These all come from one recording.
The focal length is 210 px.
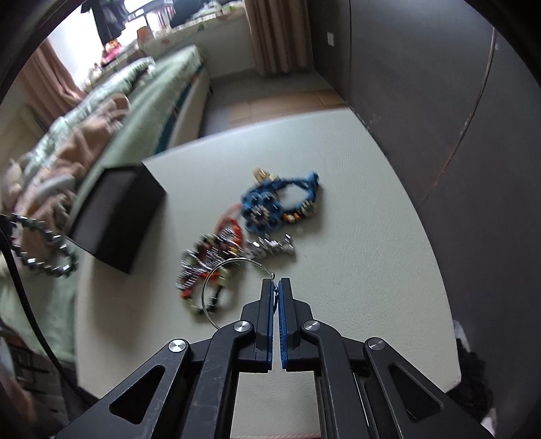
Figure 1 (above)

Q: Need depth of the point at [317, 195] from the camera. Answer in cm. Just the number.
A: 20.5
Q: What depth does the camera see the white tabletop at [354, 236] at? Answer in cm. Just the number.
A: 17.7
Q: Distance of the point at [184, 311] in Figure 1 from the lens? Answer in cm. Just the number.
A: 17.4
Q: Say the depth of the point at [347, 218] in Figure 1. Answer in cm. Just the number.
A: 18.6
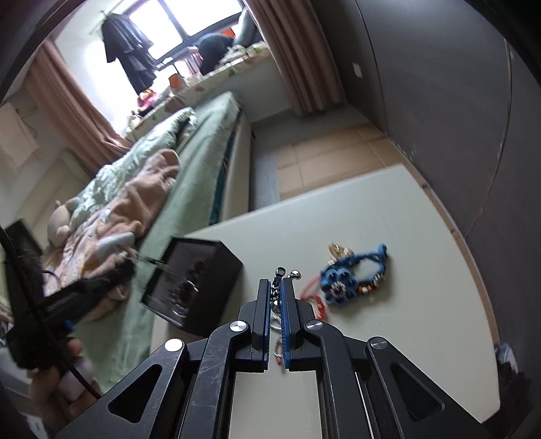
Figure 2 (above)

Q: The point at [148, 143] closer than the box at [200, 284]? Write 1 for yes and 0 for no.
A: 0
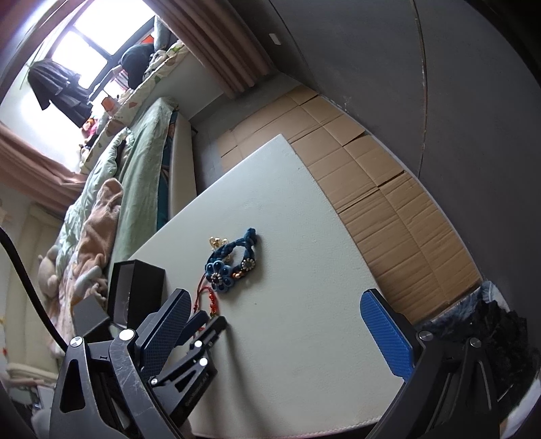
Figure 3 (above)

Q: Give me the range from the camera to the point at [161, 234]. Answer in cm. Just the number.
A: 34.6
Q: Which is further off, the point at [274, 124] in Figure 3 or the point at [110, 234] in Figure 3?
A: point at [274, 124] in Figure 3
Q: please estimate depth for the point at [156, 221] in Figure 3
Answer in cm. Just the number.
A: 57.3
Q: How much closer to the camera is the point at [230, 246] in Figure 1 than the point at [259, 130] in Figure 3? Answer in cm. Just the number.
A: 86.7
